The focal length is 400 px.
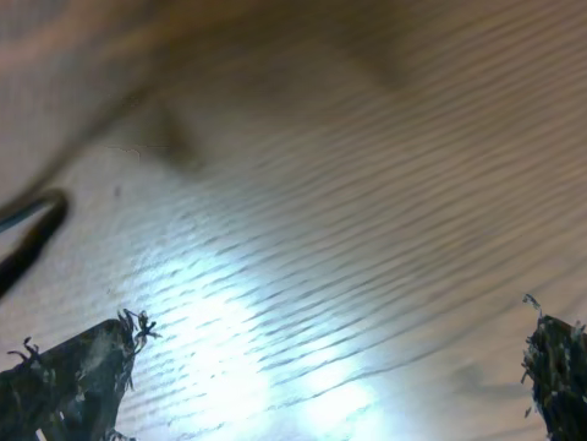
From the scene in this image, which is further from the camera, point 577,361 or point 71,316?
point 71,316

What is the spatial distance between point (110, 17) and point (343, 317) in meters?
0.15

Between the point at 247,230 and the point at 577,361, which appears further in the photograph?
the point at 247,230

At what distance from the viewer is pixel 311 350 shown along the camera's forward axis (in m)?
0.18

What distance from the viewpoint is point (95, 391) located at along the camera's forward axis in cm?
8.7

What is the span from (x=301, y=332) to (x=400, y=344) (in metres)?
0.05

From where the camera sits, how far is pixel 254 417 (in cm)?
18.9

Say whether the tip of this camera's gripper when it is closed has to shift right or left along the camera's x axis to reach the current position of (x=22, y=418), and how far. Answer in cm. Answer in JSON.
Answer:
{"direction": "left", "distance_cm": 5.2}

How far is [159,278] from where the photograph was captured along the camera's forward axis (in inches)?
6.52

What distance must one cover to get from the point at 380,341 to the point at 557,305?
0.09 metres

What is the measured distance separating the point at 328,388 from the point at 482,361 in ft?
0.26

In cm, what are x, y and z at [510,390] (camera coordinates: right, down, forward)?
(11.3, 8.9, 19.8)

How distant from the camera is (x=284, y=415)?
190mm

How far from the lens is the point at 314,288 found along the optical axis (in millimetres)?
172

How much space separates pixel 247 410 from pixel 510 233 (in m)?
0.15

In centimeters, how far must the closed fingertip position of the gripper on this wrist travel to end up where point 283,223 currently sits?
7.7

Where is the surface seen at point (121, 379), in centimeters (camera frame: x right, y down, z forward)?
(-4.1, 3.8, 9.8)

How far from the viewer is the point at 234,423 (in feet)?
0.62

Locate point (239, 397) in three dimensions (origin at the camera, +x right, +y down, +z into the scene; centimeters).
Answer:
(-2.5, 8.1, 18.5)

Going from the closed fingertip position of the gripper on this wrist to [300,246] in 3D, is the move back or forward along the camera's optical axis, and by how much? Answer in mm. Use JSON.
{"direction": "forward", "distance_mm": 72}

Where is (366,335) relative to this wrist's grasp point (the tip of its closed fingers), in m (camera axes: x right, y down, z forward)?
(0.027, 0.018, 0.087)

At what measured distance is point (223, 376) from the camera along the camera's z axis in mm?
181

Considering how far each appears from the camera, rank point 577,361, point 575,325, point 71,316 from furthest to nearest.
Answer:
1. point 575,325
2. point 71,316
3. point 577,361

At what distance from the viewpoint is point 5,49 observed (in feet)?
0.46

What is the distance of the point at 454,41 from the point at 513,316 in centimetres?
13.1

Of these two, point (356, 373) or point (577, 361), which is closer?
point (577, 361)

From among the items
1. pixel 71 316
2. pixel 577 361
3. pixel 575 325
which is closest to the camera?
pixel 577 361
